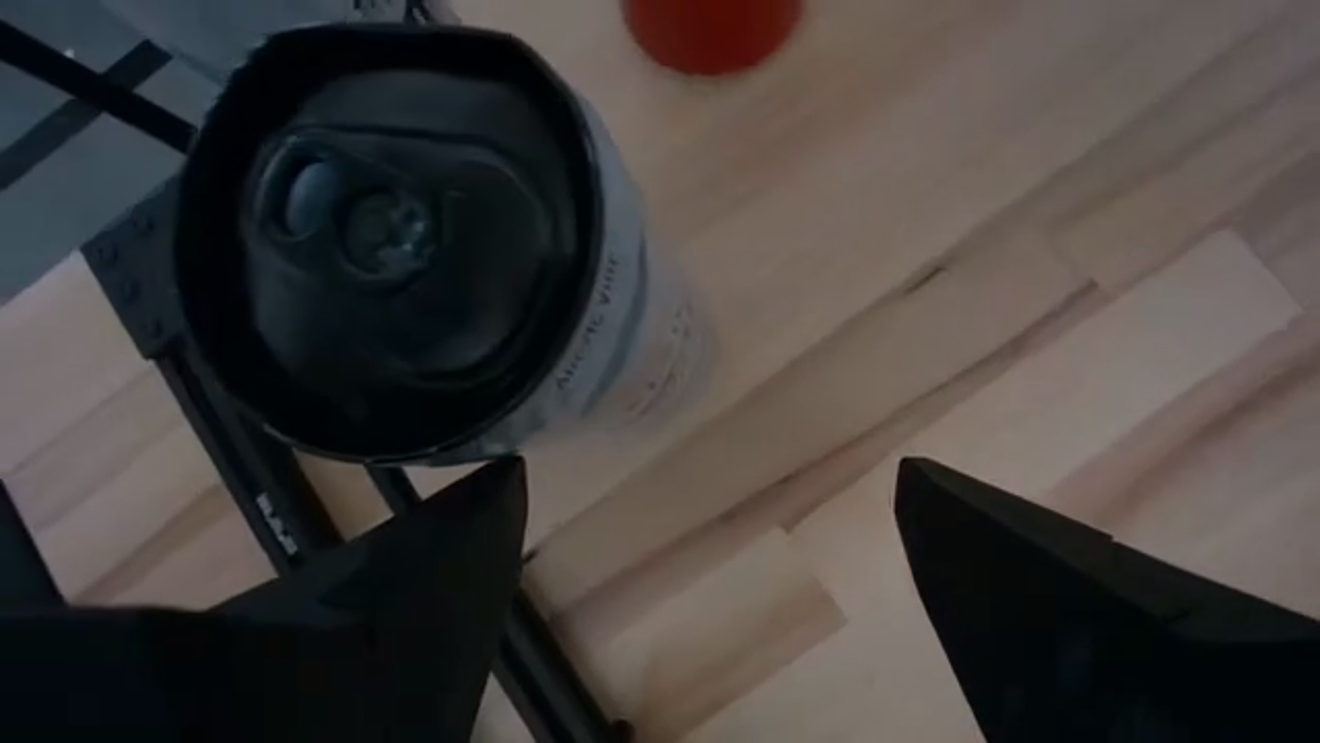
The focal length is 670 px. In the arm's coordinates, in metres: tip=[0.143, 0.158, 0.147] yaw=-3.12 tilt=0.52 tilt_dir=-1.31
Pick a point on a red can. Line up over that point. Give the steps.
Red can: at (708, 38)
Going straight down, the gripper lands at: (747, 487)
Error right in the picture ≈ -0.006 m
Error up in the picture ≈ 0.138 m
Picture right, in the arm's axes = (cos(yaw), sin(yaw)) = (cos(-3.12), sin(-3.12)) = (-1.000, -0.022)
Picture up, in the arm's axes = (-sin(yaw), cos(yaw)) = (0.022, -1.000)
Move = error right · picture right + error up · picture up = -0.006 · (-1.000, -0.022) + 0.138 · (0.022, -1.000) = (0.009, -0.138) m
Target = tip + move = (0.143, 0.158) + (0.009, -0.138) = (0.152, 0.020) m
Distance to move = √(0.009² + (-0.138)²) = 0.138 m
Lined up to begin with (within 0.02 m)? 0.138 ≥ 0.02, so no
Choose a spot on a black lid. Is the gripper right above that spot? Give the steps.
Black lid: at (386, 240)
Going straight down, the gripper lands at: (747, 487)
Error right in the picture ≈ -0.036 m
Error up in the picture ≈ 0.031 m
Picture right, in the arm's axes = (cos(yaw), sin(yaw)) = (cos(-3.12), sin(-3.12)) = (-1.000, -0.022)
Picture up, in the arm's axes = (-sin(yaw), cos(yaw)) = (0.022, -1.000)
Move = error right · picture right + error up · picture up = -0.036 · (-1.000, -0.022) + 0.031 · (0.022, -1.000) = (0.037, -0.030) m
Target = tip + move = (0.143, 0.158) + (0.037, -0.030) = (0.180, 0.128) m
Distance to move = √(0.037² + (-0.030)²) = 0.048 m
Lined up (within 0.02 m)? 0.048 ≥ 0.02, so no
